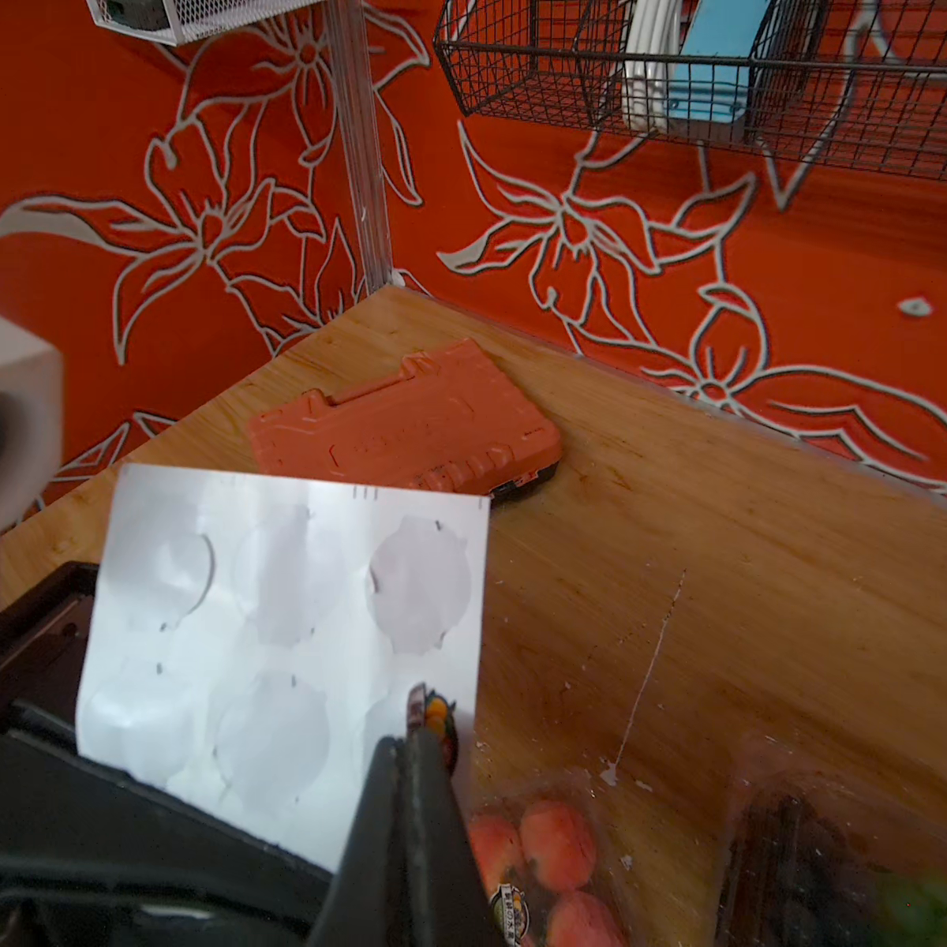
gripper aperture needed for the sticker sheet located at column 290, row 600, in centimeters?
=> 7.4 cm
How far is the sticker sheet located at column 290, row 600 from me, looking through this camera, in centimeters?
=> 9.6 cm
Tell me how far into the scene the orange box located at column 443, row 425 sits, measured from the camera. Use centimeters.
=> 51.1 cm
